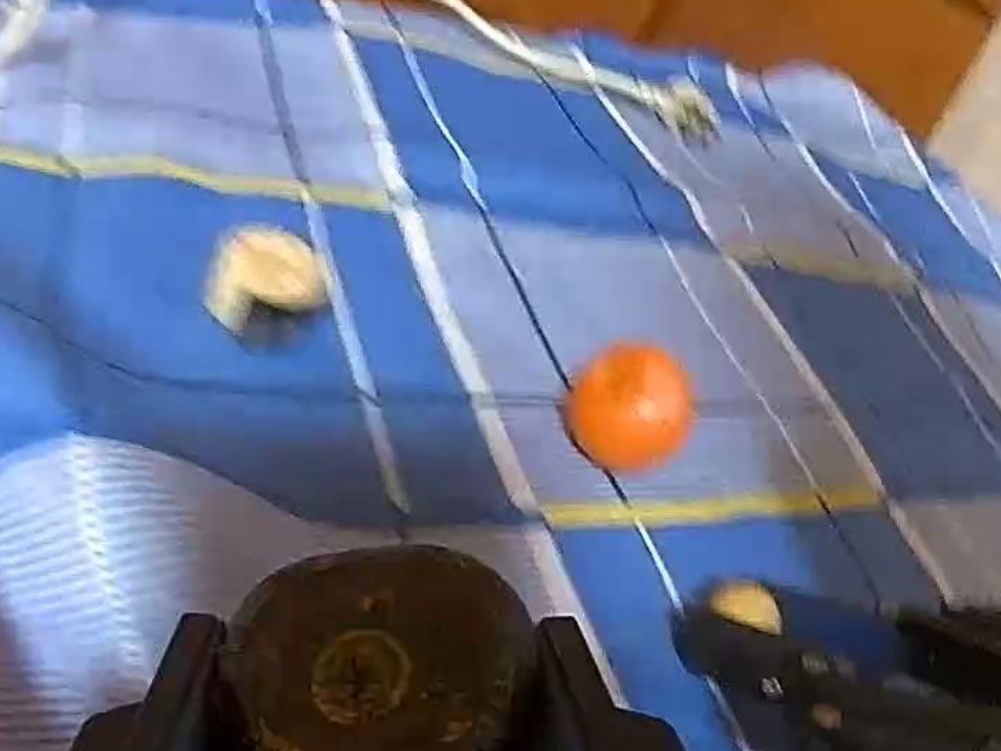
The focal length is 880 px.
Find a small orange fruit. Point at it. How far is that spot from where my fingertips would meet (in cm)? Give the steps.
Where the fingertips would meet: pixel (372, 633), depth ≈ 13.1 cm
Small orange fruit: pixel (630, 400), depth ≈ 26.0 cm
Ahead = object depth - fingertip depth = 26.0 - 13.1 = 12.9 cm
Right of the fingertips ≈ 7.9 cm
Down from the fingertips ≈ -3.6 cm
Total distance = sqrt(ahead^2 + right^2 + down^2) = sqrt(12.9^2 + 7.9^2 + (-3.6)^2) = 15.5 cm
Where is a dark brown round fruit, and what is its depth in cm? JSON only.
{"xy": [377, 683], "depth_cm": 10.0}
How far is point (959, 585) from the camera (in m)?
0.287
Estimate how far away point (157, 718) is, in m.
0.090
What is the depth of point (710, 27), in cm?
58.5
